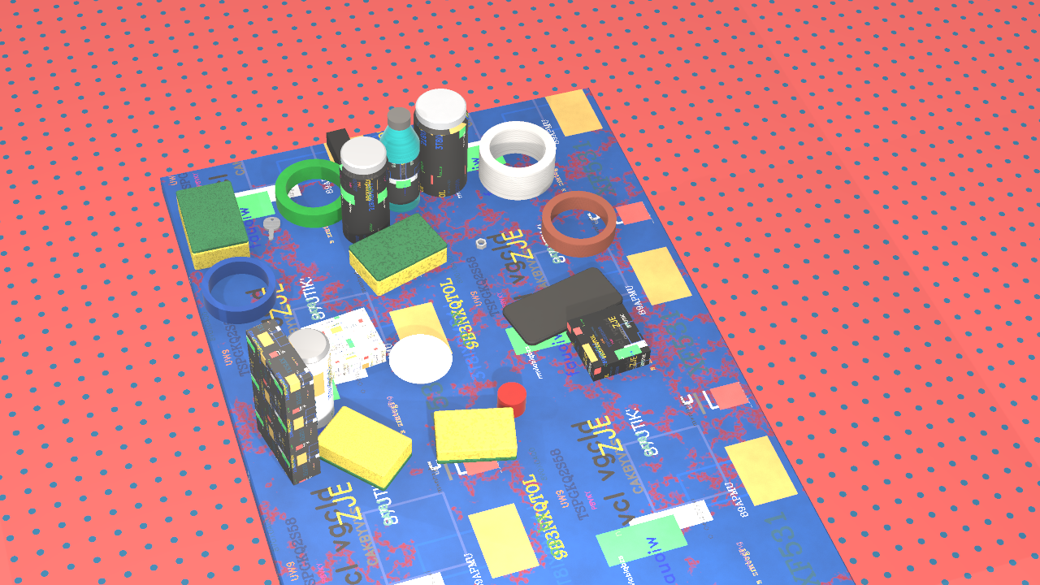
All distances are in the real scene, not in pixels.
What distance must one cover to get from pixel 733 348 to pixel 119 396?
1.023 meters

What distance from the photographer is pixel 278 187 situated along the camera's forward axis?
2.380 m

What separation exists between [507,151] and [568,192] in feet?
0.410

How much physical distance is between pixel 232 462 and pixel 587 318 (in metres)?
0.843

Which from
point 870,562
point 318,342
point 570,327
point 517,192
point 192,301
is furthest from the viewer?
point 192,301

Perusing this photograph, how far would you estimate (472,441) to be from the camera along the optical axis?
2117 millimetres

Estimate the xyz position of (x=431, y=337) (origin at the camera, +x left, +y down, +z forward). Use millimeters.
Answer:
(111, 56, 2233)

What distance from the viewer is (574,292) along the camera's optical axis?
2299 mm

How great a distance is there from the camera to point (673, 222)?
3.229 metres

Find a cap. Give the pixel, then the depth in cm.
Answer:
(512,397), 216.1 cm

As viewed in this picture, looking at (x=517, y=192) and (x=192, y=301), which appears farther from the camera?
(x=192, y=301)

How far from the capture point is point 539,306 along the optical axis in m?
2.281

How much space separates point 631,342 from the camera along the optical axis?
2.222m

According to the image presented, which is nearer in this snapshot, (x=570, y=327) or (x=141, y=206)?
(x=570, y=327)

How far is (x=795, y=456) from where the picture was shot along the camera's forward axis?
2.898 m

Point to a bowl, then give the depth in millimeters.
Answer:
[420,358], 2224 millimeters

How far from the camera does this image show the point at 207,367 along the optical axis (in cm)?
297.2

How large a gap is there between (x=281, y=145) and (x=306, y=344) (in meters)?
1.313

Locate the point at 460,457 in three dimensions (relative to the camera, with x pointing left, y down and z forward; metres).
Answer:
(0.070, 0.195, 2.118)
